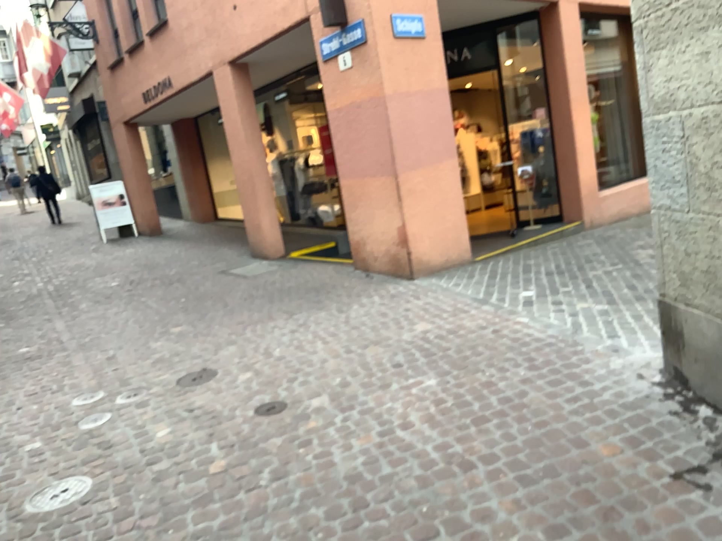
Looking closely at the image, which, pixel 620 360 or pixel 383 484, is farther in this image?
pixel 620 360

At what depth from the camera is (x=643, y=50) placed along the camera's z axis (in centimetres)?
277

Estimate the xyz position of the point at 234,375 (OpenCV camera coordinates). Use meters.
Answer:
(-0.84, 0.72, 4.21)

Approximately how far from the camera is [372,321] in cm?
488

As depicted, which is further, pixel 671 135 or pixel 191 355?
pixel 191 355

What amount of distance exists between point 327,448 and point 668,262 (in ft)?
6.11

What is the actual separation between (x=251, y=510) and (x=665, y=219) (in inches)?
89.7

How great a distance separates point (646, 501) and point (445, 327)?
91.5 inches

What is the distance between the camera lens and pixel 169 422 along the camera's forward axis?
3613 millimetres

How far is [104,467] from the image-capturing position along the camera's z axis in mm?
3174

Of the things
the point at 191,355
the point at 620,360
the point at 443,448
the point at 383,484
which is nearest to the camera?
the point at 383,484

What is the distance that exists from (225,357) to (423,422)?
1999 millimetres

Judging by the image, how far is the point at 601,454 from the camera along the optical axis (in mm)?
2533

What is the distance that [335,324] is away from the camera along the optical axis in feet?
16.3

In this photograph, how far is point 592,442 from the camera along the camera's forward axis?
8.61ft

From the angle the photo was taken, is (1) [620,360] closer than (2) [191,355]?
Yes

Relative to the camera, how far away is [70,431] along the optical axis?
3.71 meters

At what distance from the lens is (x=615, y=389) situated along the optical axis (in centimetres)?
306

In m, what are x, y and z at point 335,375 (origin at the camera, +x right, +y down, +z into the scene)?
(-0.12, 0.67, 3.91)

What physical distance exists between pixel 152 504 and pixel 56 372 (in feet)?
8.46

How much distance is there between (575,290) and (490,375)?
69.9 inches

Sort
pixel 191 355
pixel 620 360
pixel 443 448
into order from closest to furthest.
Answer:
pixel 443 448
pixel 620 360
pixel 191 355

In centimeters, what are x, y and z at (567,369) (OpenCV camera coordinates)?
(119, 55, 340)
